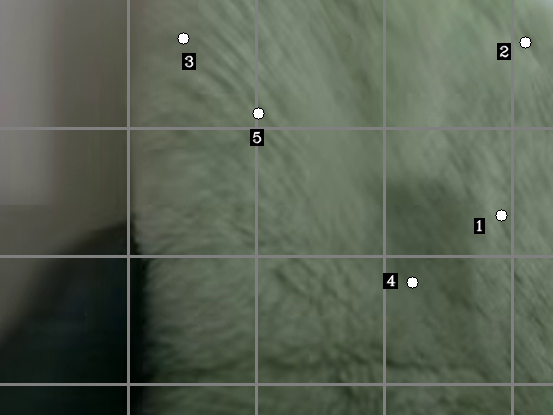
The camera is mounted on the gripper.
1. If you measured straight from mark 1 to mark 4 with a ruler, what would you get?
2.7cm
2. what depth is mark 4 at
9.7cm
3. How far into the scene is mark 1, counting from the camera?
11.5cm
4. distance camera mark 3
9.1cm
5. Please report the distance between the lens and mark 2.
12.6cm
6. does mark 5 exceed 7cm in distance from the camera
yep
